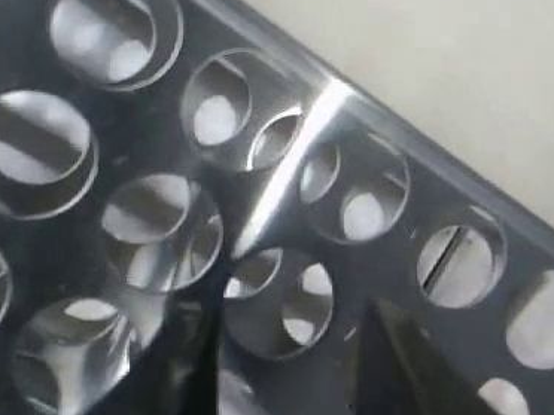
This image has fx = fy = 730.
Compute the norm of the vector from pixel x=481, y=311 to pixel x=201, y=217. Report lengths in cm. About 6.0 cm apart.
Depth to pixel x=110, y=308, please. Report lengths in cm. Its depth is about 13.7 cm.
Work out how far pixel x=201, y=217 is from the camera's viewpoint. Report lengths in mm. Approximately 137 mm.
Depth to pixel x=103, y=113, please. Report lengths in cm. About 12.5 cm from the camera.
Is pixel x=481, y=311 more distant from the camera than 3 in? Yes.
